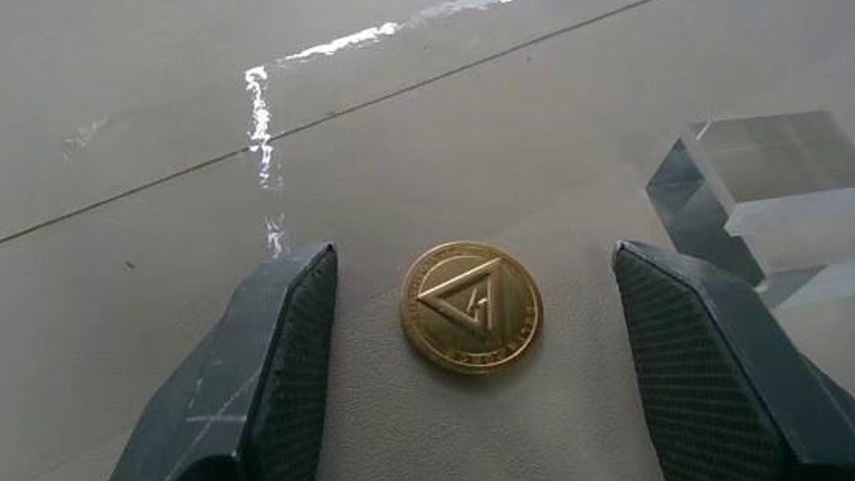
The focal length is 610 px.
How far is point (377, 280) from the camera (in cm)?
10.7
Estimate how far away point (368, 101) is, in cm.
13.3
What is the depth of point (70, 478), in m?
0.084
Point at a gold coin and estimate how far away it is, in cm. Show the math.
Pixel: (470, 300)
Endpoints: (401, 307), (542, 307)
Size in pixels = 542 − 401 = 141 px
Real size ≈ 2.6 cm
Depth = focal length × real size / size in pixels = 610 × 2.6 / 141 = 11.2 cm
